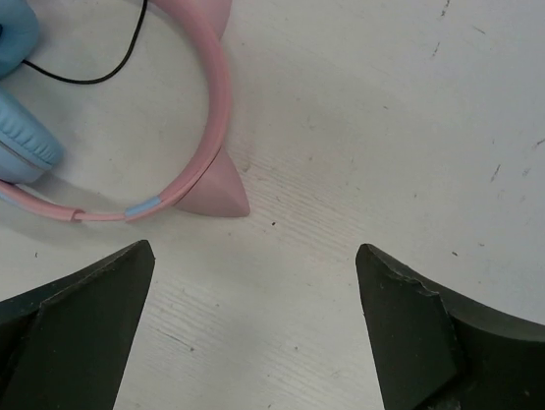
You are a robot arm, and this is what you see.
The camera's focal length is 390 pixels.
For this image, determine the depth of the pink headband at pixel x=216, y=87. I need it in meters.
approx. 0.269 m
Point x=328, y=316 or point x=19, y=129: which one is nearer the camera?
point x=19, y=129
In this image, is point x=14, y=128 over 0.4 m away from the camera? Reply YES or NO.
NO
